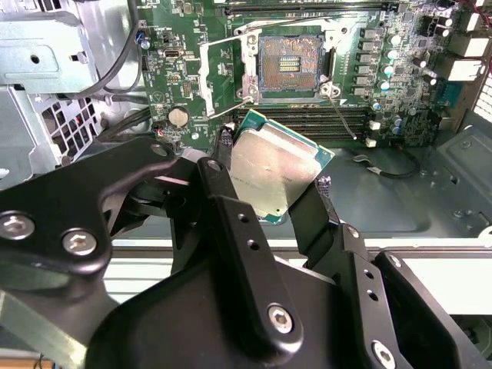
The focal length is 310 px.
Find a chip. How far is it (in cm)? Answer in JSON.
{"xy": [274, 161], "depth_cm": 14.6}
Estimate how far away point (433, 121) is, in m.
0.307
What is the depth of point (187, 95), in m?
0.308
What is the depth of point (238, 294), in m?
0.067
